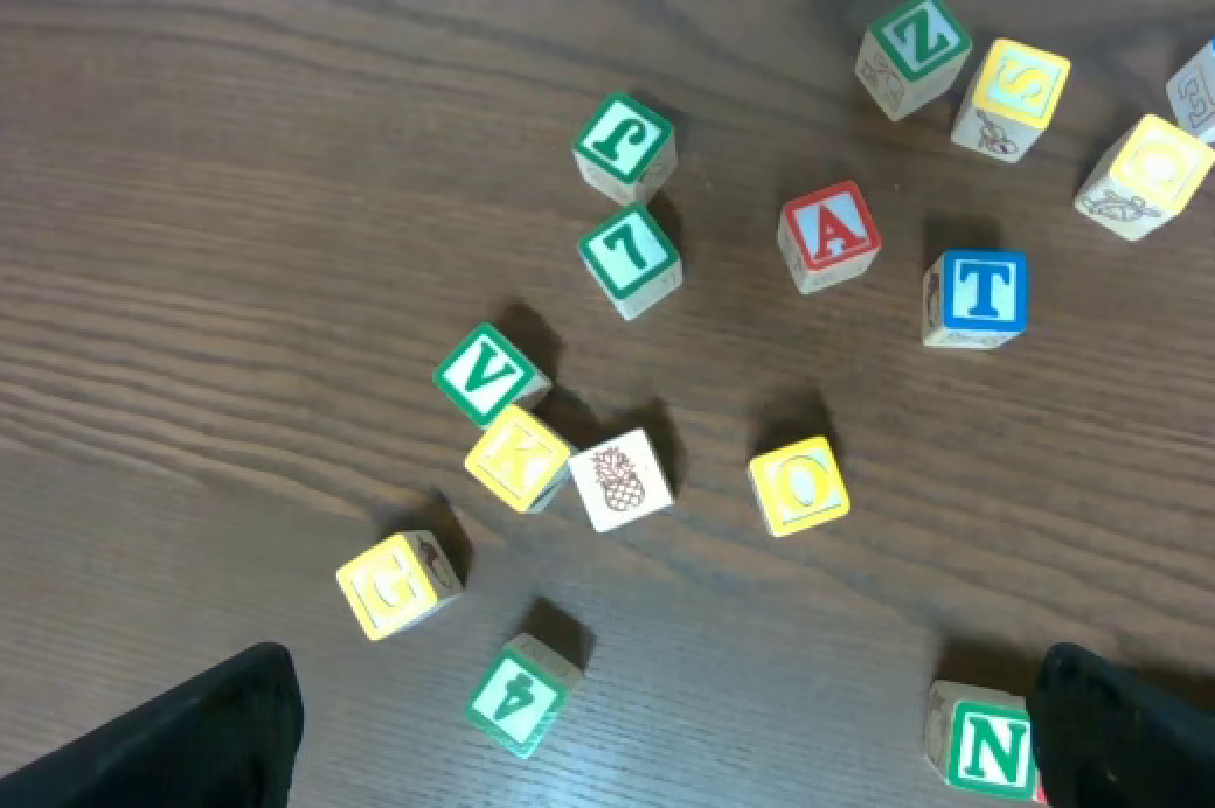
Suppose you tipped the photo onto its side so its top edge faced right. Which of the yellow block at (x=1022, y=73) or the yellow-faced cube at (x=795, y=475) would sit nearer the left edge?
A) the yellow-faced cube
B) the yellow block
A)
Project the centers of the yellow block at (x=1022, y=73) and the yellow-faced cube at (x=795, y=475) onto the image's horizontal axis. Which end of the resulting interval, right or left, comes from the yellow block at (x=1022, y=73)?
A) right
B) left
A)
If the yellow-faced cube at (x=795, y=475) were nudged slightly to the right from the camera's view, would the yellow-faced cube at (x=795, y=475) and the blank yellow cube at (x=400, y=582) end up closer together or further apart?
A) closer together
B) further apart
B)
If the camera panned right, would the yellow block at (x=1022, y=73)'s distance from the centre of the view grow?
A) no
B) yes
A)
